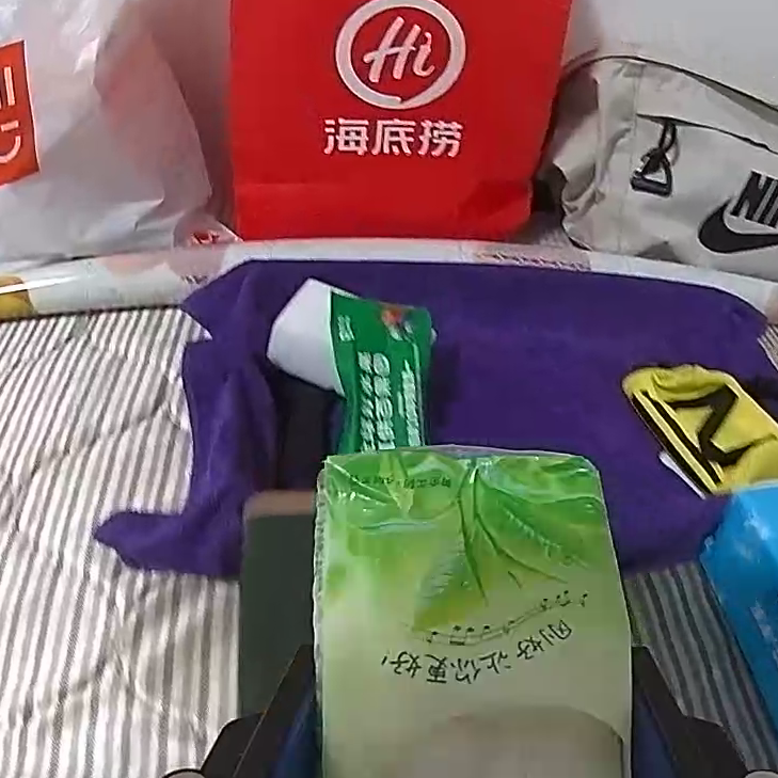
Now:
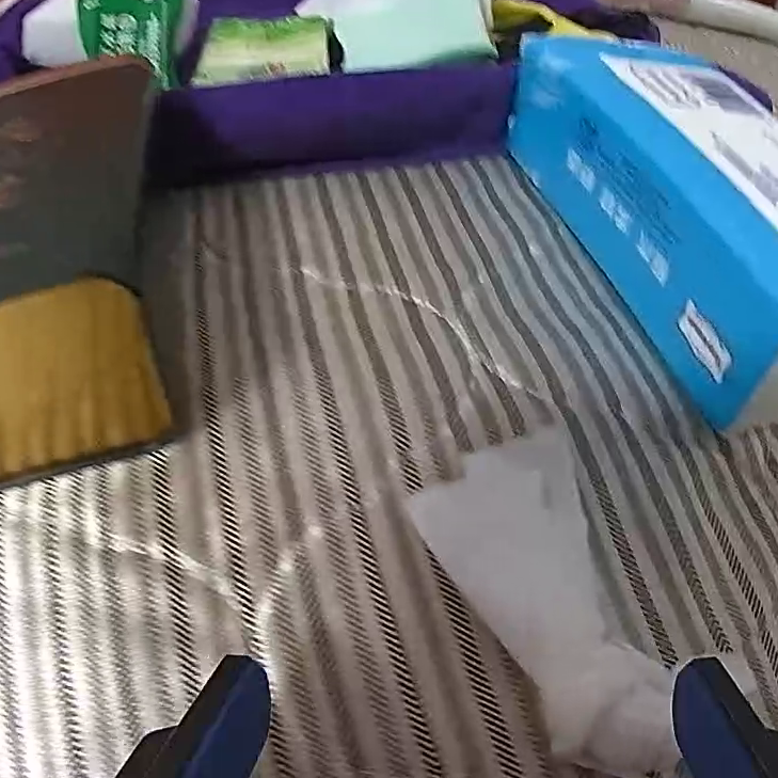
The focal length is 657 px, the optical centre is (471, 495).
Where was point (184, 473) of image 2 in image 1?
out of view
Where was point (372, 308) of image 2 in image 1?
hidden
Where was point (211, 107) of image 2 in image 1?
hidden
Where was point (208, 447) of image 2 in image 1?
out of view
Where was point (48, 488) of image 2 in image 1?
out of view
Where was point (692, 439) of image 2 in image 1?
out of view
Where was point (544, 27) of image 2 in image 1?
[731, 402]
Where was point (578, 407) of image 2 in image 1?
out of view
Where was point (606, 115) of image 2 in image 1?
out of view
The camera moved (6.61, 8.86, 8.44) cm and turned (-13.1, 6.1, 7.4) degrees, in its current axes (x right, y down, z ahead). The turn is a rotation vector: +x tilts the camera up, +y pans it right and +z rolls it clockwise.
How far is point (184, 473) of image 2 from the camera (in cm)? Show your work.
Match in image 1: out of view, so can't triangulate
Depth ≈ 15.6 cm
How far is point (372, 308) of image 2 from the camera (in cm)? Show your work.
Match in image 1: hidden, so can't triangulate
Depth ≈ 19.4 cm
